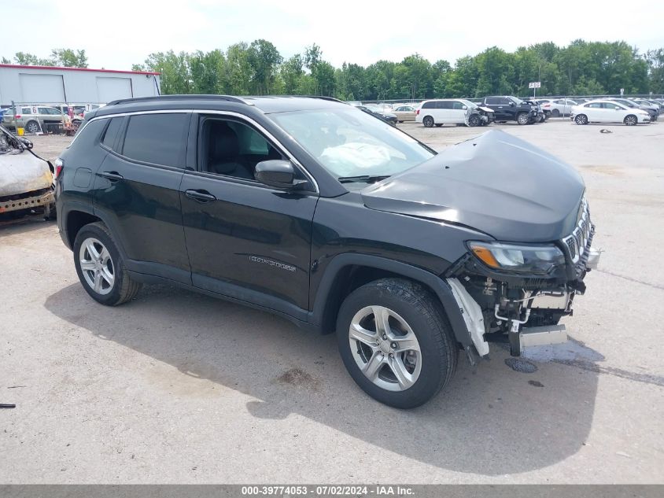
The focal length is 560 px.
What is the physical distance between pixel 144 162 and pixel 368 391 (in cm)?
266

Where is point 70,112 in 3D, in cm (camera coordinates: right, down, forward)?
(-1660, -864, 3577)

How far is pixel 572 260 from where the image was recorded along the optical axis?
3134 mm

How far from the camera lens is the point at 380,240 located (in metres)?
3.33

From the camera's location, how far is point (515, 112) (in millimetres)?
36758

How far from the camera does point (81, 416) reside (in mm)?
3518

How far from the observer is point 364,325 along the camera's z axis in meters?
3.60

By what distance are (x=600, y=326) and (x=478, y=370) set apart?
1.35m

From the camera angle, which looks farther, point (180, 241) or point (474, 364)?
point (180, 241)

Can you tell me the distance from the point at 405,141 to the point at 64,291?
3780 millimetres

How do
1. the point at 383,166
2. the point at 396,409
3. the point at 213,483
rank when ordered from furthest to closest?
the point at 383,166
the point at 396,409
the point at 213,483

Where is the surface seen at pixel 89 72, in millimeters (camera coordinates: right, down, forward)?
(-21937, -15928, 50954)

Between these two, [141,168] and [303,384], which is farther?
[141,168]

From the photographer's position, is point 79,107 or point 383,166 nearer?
point 383,166

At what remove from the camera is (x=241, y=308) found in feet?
16.9

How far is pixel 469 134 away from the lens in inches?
1097

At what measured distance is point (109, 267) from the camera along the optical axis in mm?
5190

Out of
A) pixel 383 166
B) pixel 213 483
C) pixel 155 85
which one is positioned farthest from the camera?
pixel 155 85

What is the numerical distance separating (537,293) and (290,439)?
1623 mm

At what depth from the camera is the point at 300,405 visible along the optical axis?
359 cm

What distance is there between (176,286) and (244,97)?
163 centimetres

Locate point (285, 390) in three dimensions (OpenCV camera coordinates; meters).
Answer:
(-0.31, 0.95, 3.77)

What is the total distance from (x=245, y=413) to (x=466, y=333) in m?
1.45
